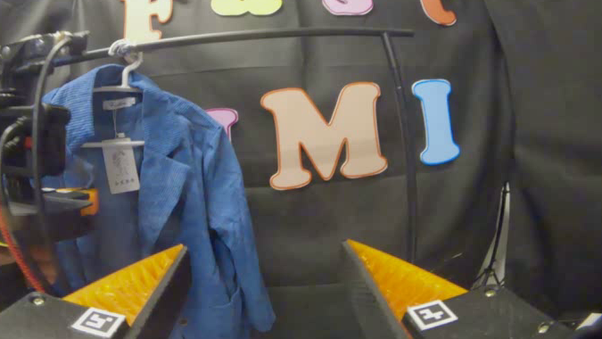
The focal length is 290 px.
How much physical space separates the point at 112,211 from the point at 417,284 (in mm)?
408

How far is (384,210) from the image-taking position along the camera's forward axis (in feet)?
2.728

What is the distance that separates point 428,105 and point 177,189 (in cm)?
79.2

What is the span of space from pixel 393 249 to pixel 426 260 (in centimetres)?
16.3

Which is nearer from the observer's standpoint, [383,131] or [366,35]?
[366,35]

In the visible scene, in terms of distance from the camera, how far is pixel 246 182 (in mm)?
769

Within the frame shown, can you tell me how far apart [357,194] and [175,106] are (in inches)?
22.60

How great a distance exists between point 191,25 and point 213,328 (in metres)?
0.939

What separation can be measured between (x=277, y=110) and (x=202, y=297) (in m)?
0.566

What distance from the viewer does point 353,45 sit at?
2.657 ft

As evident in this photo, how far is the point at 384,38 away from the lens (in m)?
0.462

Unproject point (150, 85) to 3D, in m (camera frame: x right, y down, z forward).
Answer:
(-0.235, -0.145, 0.382)

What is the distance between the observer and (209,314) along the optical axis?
440 mm

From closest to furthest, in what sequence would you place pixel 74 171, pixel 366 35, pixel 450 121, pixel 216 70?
pixel 74 171 → pixel 366 35 → pixel 216 70 → pixel 450 121

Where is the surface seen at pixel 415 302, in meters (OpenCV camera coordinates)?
(0.045, 0.059, 0.093)

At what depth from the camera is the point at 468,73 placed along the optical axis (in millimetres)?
876

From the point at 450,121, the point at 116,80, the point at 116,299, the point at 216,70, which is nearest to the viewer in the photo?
the point at 116,299

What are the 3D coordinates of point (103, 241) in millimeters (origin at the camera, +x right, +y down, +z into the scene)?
(-280, 133, 335)

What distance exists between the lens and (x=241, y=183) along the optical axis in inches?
20.22

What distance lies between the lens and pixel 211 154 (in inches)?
19.05

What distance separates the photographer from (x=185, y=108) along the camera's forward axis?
45.2 centimetres

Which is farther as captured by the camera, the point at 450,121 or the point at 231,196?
the point at 450,121

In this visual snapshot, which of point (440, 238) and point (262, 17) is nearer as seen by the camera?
point (262, 17)
